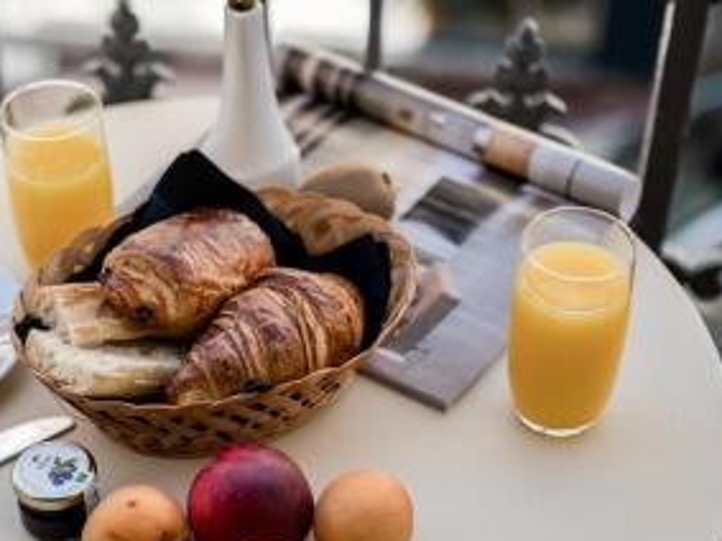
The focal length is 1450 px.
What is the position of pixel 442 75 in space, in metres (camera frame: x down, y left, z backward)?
(-1.14, -0.47, -8.65)

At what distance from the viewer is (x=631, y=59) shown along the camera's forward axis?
8320 mm

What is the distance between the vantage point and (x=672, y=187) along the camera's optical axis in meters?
1.77

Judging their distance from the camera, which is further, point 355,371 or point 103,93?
point 103,93

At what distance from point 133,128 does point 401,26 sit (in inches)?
288

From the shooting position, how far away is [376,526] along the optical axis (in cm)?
109

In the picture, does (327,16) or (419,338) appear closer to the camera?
(419,338)

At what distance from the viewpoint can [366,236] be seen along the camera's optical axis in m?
1.26

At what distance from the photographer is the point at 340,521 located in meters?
1.09

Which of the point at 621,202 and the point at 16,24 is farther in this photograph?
the point at 16,24

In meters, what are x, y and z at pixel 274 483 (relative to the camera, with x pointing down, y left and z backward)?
(0.16, 0.07, -1.08)

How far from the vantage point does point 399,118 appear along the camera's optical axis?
1.57m

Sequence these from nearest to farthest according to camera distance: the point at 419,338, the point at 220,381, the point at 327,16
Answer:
the point at 220,381 < the point at 419,338 < the point at 327,16

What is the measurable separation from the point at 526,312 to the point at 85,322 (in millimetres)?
364

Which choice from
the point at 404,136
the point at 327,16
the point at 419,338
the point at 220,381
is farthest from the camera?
the point at 327,16

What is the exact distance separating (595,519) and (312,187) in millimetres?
431

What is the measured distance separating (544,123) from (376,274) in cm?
62

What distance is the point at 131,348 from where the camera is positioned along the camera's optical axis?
1.17 metres

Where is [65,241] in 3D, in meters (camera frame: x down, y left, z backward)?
(-0.03, 0.28, -1.38)

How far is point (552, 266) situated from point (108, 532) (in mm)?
451

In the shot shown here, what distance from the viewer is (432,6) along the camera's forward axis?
29.0 ft

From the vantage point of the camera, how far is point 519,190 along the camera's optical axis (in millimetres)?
1498

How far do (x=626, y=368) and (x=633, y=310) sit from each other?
0.09 meters
